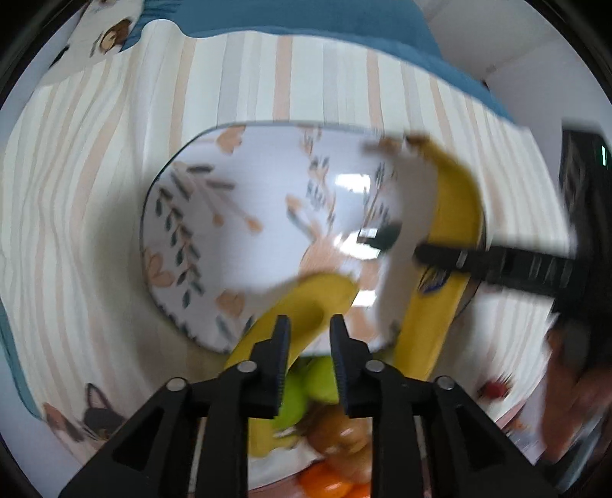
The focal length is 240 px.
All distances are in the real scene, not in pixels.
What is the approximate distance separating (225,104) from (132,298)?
0.535ft

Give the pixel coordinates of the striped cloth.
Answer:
[96,192]

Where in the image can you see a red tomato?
[495, 389]

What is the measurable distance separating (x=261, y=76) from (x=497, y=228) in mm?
256

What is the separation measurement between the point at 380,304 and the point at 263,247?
3.76 inches

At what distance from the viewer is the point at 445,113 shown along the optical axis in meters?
0.182

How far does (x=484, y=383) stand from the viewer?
213 mm

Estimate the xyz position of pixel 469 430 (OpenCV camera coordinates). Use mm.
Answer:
(51, 53, 45)

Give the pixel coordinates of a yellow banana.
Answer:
[302, 303]

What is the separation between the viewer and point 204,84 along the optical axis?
0.449 feet

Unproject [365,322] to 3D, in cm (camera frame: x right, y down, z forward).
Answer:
(4.5, 4.8, 17.1)

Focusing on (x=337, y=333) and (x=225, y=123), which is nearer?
(x=337, y=333)

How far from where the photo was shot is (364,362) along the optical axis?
0.079 meters

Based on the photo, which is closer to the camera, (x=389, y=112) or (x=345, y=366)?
(x=345, y=366)

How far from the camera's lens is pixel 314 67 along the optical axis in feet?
0.502

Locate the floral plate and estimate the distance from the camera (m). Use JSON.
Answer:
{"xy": [237, 199], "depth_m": 0.153}

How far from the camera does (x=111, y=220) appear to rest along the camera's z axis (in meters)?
0.133

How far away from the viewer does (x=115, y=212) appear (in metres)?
0.134

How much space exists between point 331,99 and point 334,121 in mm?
23

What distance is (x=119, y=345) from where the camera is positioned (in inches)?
4.99

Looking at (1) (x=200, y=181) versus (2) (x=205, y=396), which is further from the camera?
(1) (x=200, y=181)
